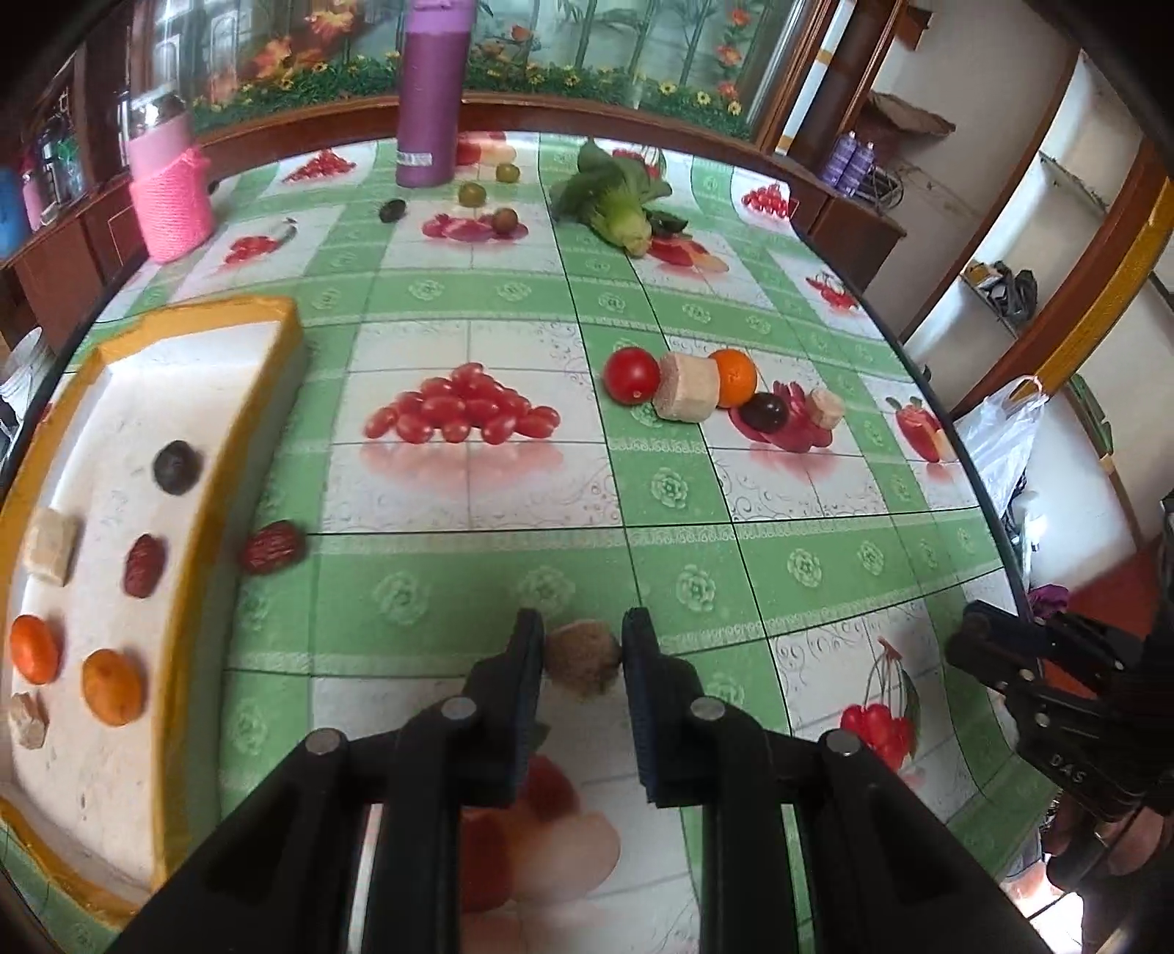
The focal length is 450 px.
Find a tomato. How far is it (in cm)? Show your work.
Position in the image: (632, 375)
Edges: (602, 376), (661, 376)
Size in the image = 661 - 602 = 59 px
True size: about 3.0 cm
Depth = focal length * true size / size in the image = 450 * 3.0 / 59 = 22.9 cm
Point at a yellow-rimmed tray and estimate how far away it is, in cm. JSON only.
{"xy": [221, 470], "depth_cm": 12.5}
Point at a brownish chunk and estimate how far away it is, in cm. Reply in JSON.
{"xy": [584, 657], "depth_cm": 11.1}
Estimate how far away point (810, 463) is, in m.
0.253
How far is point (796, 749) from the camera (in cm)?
6.5
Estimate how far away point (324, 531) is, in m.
0.169
